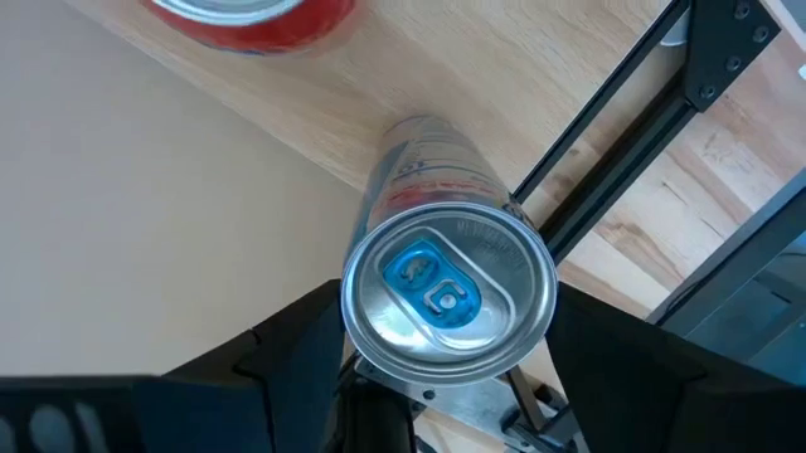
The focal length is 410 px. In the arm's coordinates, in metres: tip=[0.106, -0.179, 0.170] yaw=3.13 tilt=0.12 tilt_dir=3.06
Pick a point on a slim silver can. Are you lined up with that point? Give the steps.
Slim silver can: at (448, 282)
Where the gripper would land: (448, 298)
Offset right in the image ≈ -0.002 m
Offset up in the image ≈ 0.011 m
Image right, in the arm's axes = (cos(yaw), sin(yaw)) = (cos(3.13), sin(3.13)) = (-1.000, 0.012)
Image up, in the arm's axes = (-sin(yaw), cos(yaw)) = (-0.012, -1.000)
Move = offset right * image right + offset up * image up = -0.002 * (-1.000, 0.012) + 0.011 * (-0.012, -1.000) = (0.002, -0.011) m
Goal = tip + move = (0.106, -0.179) + (0.002, -0.011) = (0.108, -0.190) m
Length of the move = sqrt(0.002^2 + (-0.011)^2) = 0.011 m
Lined up (within 0.02 m)? 0.011 < 0.02, so yes
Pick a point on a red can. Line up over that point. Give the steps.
Red can: at (242, 25)
Where the gripper would land: (448, 298)
Offset right in the image ≈ -0.047 m
Offset up in the image ≈ 0.066 m
Image right, in the arm's axes = (cos(yaw), sin(yaw)) = (cos(3.13), sin(3.13)) = (-1.000, 0.012)
Image up, in the arm's axes = (-sin(yaw), cos(yaw)) = (-0.012, -1.000)
Move = offset right * image right + offset up * image up = -0.047 * (-1.000, 0.012) + 0.066 * (-0.012, -1.000) = (0.046, -0.067) m
Goal = tip + move = (0.106, -0.179) + (0.046, -0.067) = (0.152, -0.246) m
Length of the move = sqrt(0.046^2 + (-0.067)^2) = 0.081 m
Already lined up (within 0.02 m)? 0.081 >= 0.02, so no
